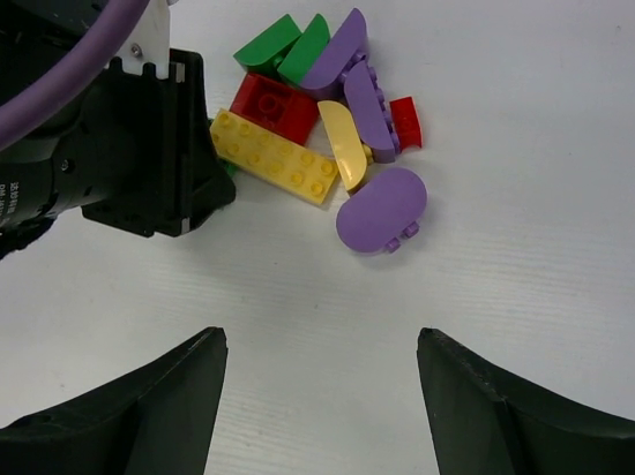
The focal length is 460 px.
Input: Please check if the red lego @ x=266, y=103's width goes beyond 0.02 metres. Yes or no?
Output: Yes.
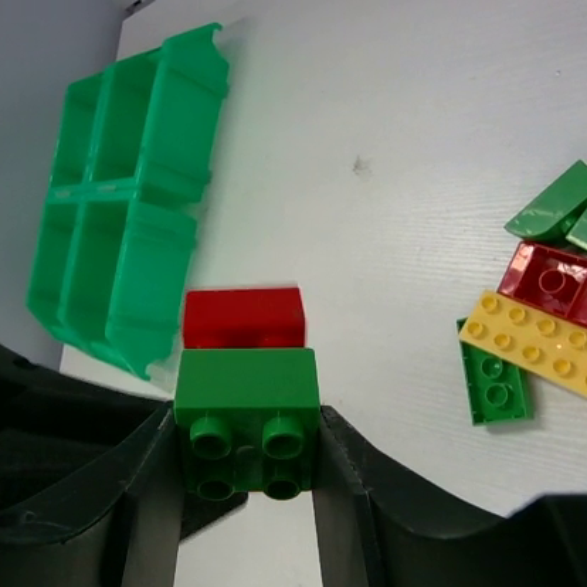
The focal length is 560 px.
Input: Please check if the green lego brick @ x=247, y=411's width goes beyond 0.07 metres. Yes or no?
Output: No.
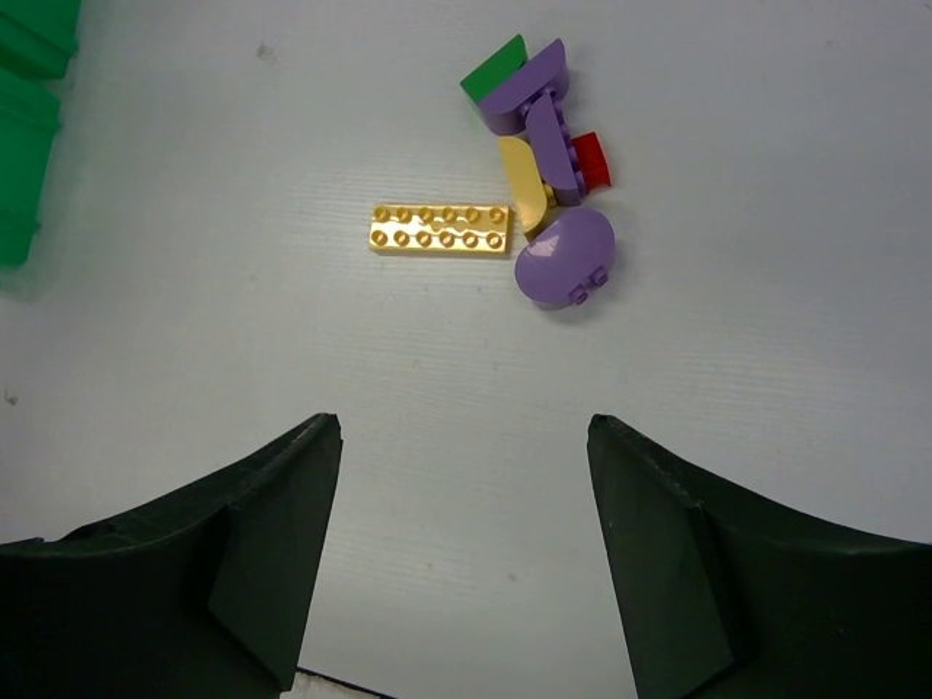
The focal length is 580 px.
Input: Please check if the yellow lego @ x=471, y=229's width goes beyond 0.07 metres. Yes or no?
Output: No.
